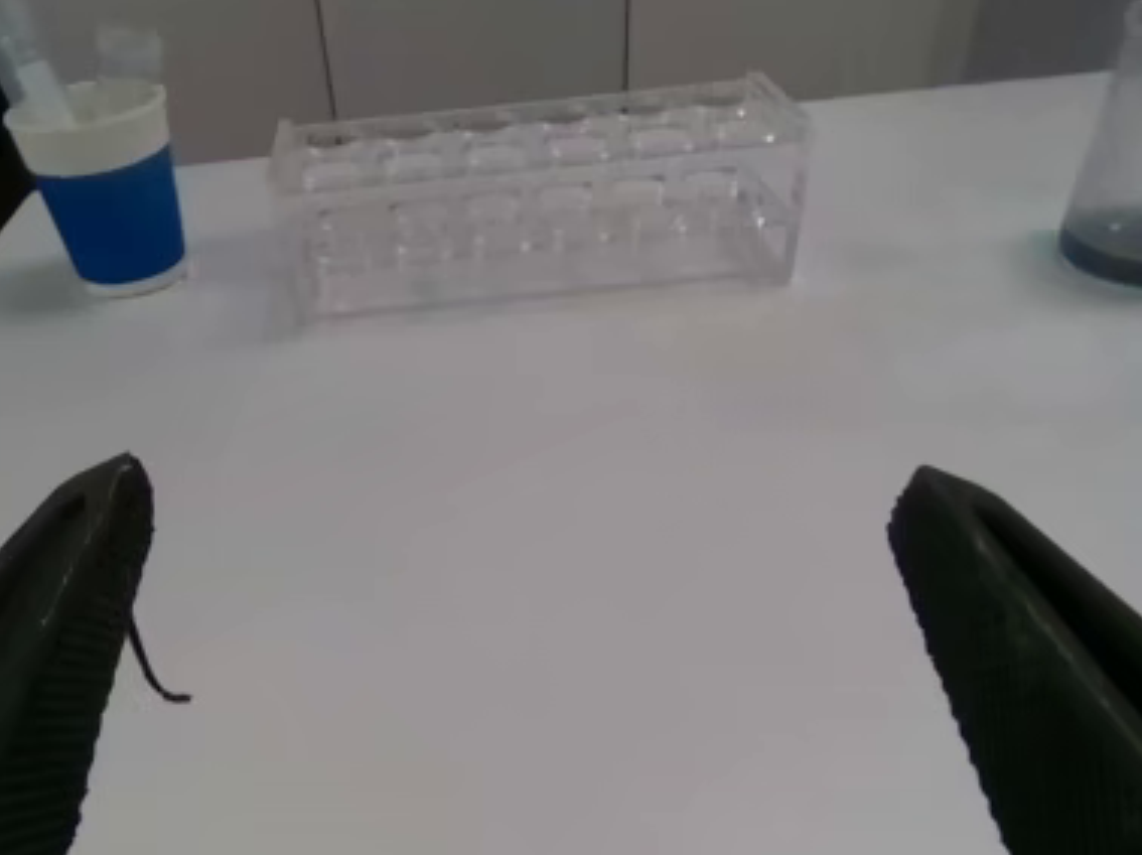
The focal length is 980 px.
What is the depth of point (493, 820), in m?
0.26
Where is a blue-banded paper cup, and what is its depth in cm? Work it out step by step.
Location: (95, 158)
Edge pixels: (82, 83), (110, 295)
Span in the image = √((110 − 82)² + (295 − 83)²) = 214 px
Real span ≈ 10.2 cm
Depth = focal length × real span ÷ span in the image = 980 × 10.2 ÷ 214 = 46.7 cm
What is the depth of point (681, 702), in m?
0.28
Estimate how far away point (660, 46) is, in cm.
126.1
